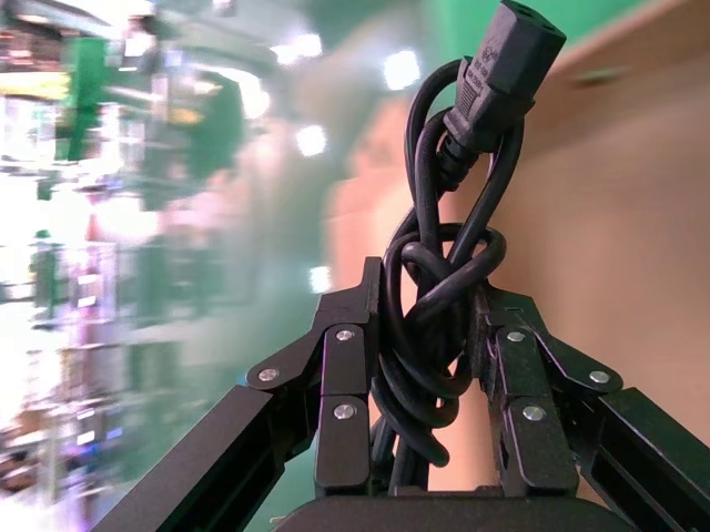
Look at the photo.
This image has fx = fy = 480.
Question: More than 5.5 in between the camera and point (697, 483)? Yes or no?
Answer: No.

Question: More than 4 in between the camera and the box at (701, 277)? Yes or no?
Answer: Yes.

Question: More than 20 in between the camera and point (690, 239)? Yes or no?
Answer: No.

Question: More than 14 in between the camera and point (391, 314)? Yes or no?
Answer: No.

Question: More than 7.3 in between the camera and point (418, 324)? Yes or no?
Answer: No.

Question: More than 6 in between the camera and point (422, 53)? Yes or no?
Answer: Yes.

